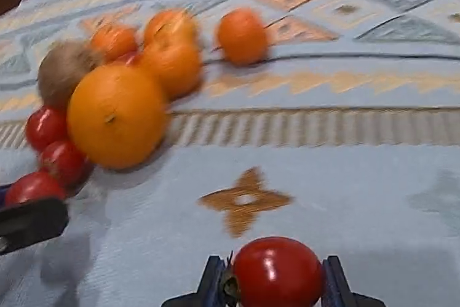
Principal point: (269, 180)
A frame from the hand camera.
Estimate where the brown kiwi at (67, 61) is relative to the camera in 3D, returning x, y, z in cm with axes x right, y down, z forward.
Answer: [-13.1, -7.3, 21.3]
